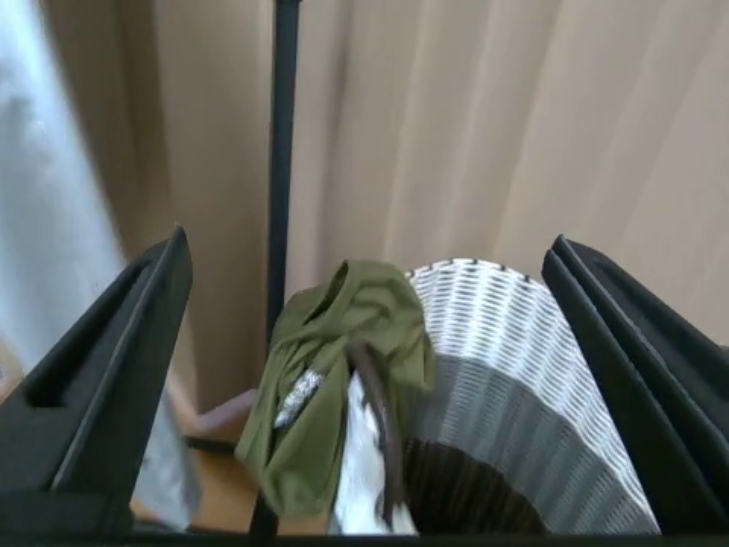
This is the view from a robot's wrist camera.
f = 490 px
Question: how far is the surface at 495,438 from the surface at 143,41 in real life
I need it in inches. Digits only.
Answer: 27.7

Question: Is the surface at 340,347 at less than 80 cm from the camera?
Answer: yep

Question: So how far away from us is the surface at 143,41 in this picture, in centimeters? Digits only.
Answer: 58.9

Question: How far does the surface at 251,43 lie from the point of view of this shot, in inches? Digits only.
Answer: 23.7

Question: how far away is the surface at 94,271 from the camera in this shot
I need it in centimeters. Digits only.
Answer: 38.1

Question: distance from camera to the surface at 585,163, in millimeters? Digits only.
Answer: 711

